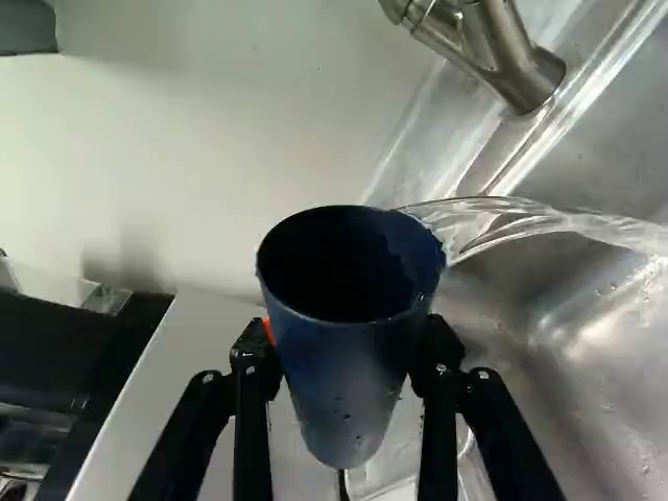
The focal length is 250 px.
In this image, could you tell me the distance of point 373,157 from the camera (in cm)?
39.0

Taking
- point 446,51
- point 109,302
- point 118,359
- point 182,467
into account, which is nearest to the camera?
point 182,467

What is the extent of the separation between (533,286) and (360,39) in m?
0.385

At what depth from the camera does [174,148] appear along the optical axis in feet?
1.199

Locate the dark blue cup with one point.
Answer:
(350, 402)

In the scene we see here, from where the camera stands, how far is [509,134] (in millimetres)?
274

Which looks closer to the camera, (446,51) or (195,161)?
(446,51)

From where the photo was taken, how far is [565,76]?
0.226m

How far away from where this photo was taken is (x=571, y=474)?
0.241 metres

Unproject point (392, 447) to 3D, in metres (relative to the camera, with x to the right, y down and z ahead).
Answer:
(0.061, 0.232, 0.307)

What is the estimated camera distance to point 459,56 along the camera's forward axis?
0.223 meters

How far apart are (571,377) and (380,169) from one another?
37.9cm

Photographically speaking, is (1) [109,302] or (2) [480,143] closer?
(2) [480,143]

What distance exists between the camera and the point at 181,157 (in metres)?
0.373

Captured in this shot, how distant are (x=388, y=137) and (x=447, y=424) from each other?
1.219 feet

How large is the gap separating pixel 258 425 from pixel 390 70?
396mm

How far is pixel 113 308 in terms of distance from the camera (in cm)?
39.5

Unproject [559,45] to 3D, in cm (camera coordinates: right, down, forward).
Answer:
(22.7, -22.5, 25.0)
